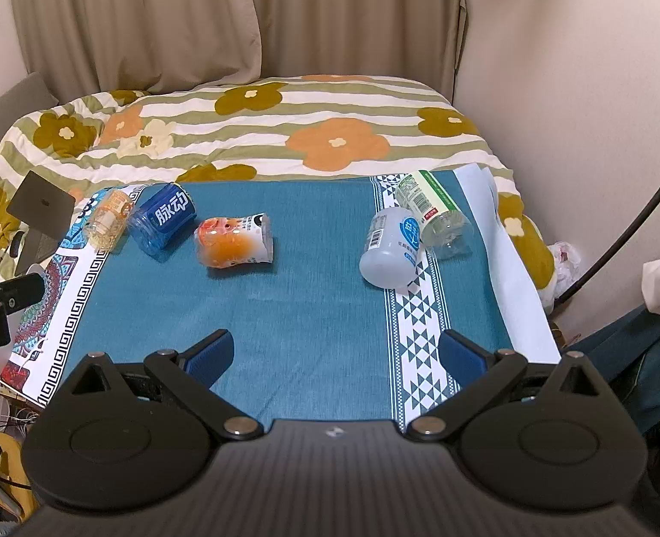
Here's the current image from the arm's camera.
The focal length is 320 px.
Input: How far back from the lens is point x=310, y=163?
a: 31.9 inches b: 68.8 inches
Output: a
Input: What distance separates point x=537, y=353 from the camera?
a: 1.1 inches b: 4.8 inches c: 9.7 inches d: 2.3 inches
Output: c
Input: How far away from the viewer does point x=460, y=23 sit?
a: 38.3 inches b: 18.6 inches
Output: a
